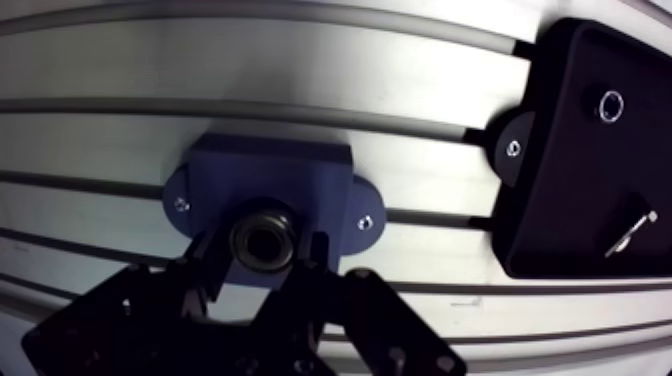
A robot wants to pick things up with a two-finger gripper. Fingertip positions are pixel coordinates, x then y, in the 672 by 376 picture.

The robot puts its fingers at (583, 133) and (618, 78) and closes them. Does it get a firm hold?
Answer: Yes

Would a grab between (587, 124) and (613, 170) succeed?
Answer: No

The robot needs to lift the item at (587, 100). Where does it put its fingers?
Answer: [[584, 135], [608, 64]]

